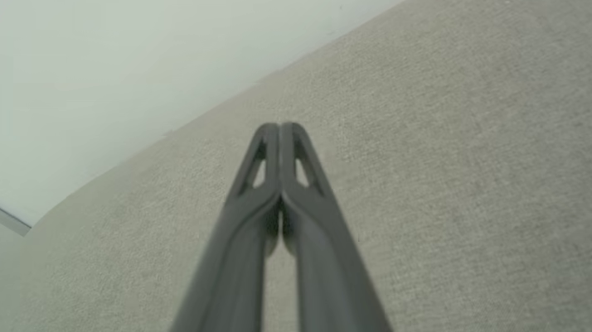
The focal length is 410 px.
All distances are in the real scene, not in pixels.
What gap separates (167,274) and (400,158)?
0.216 meters

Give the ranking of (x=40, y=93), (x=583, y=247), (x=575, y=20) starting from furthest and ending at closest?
1. (x=40, y=93)
2. (x=575, y=20)
3. (x=583, y=247)

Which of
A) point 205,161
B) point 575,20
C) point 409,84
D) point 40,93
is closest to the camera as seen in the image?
point 575,20

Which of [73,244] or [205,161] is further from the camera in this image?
[73,244]

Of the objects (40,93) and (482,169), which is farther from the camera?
(40,93)

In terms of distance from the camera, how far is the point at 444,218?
232 millimetres

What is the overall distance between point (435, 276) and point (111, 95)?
2.299 feet

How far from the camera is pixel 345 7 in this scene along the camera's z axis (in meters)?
0.597

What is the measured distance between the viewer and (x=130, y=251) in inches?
16.32

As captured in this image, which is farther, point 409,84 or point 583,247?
point 409,84

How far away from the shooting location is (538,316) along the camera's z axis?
18.4 centimetres

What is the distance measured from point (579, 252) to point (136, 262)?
0.349m

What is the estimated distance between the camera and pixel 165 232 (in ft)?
1.303

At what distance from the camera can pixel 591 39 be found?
0.246 meters

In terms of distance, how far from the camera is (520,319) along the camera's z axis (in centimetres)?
18.8

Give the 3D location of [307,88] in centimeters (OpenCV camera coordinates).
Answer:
(1.2, -8.2, 41.9)

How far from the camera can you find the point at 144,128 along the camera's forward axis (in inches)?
31.40

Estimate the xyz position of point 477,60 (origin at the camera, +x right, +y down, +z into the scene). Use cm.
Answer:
(13.1, -7.7, 29.2)

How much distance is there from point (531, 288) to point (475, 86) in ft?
0.459

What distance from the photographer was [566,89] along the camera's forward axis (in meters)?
0.235

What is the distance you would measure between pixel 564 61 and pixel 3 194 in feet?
3.868

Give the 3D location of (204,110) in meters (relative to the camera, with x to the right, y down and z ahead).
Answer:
(-0.173, -0.106, 0.755)

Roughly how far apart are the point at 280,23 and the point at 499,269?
0.516 metres
